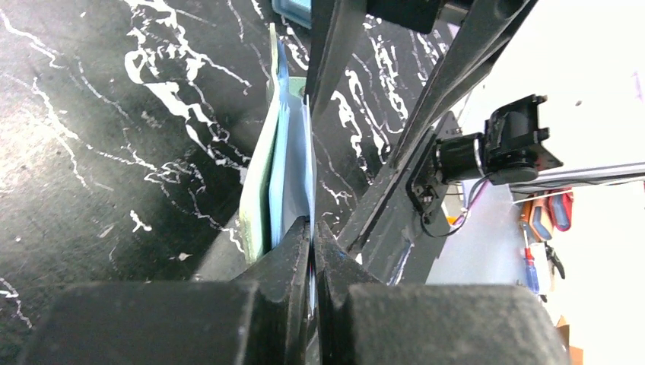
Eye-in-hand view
Camera distance of the spot at 593,49? Reply in plain English.

53.3 cm, roughly.

Camera distance of the spot at 438,166? Reply in plain English.

45.4 cm, roughly.

Camera distance of the spot at 282,89? Reply in plain English.

14.4 cm, roughly.

